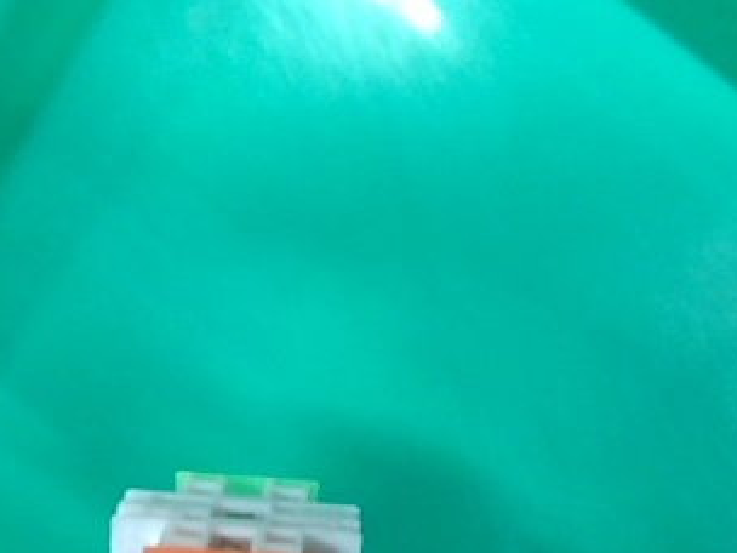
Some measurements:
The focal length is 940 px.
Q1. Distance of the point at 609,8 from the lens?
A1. 19.1 cm.

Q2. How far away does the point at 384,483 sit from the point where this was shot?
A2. 21.8 cm.

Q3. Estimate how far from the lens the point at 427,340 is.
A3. 20.9 cm.

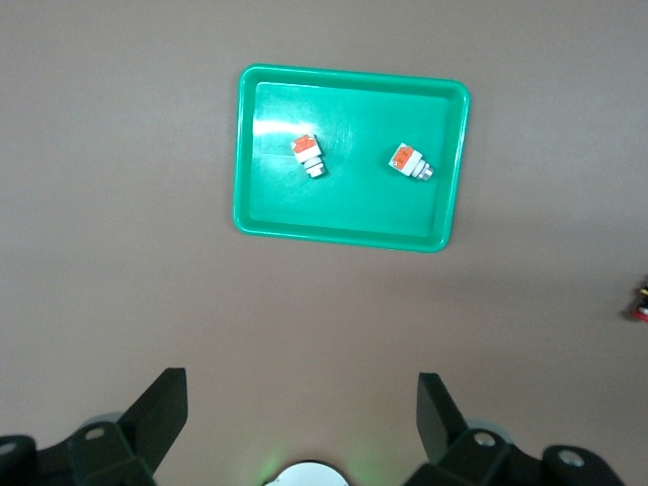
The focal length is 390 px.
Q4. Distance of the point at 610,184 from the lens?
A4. 59.8 cm.

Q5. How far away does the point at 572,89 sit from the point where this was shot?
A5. 57.2 cm.

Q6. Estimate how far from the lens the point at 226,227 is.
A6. 64.2 cm.

